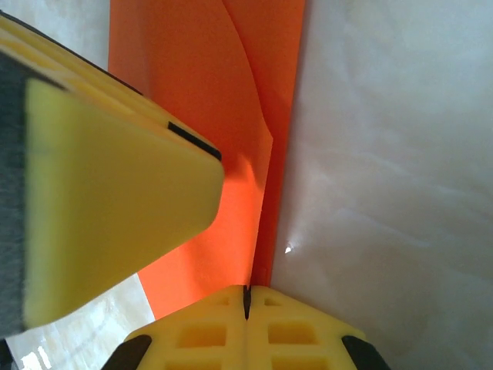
The gap between the jaw tips and the orange paper sheet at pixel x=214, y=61 is about seven centimetres.
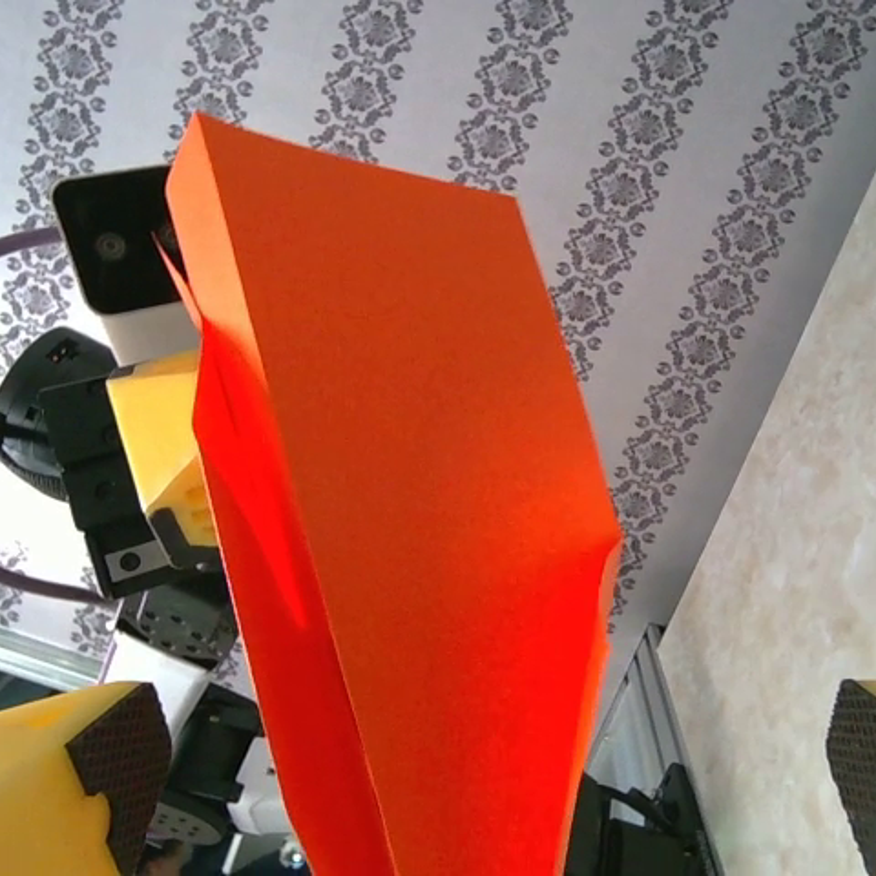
The gap between the jaw tips and the orange paper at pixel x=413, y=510 is about five centimetres.
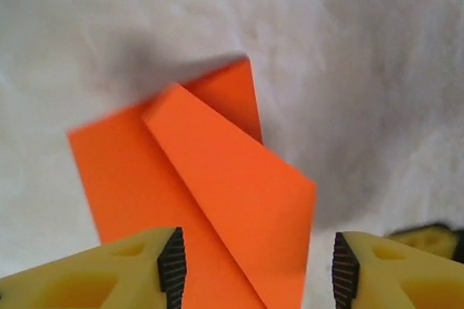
The gap between the jaw tips and the thin bright orange paper sheet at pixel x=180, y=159 is about nine centimetres.
